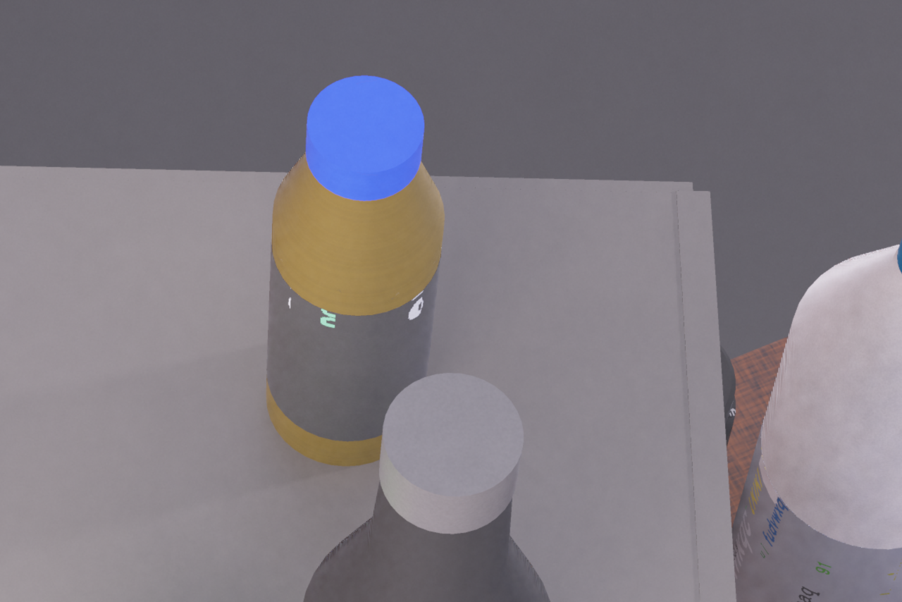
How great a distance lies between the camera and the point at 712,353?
3.300 ft

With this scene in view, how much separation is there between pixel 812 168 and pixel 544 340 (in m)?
1.347

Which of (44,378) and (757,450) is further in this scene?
(757,450)

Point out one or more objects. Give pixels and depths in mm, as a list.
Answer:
- bottle [351,272]: 892 mm

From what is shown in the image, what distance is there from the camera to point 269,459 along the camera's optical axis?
978mm

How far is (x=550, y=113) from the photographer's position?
92.10 inches

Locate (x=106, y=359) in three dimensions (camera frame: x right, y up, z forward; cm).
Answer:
(-10.0, -1.7, 99.2)

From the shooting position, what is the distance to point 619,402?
99.6cm

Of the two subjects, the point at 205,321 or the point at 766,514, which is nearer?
the point at 205,321

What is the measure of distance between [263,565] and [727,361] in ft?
1.432

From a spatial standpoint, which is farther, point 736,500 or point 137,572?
point 736,500

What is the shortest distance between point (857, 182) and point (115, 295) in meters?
1.377

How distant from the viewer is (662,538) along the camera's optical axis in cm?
97.3

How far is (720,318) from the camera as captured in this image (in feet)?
7.422

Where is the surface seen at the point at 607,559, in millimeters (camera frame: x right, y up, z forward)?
(45, -74, 969)

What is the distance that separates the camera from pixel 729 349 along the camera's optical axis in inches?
88.60

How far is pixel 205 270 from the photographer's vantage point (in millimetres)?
1010

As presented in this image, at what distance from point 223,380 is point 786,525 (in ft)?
1.314
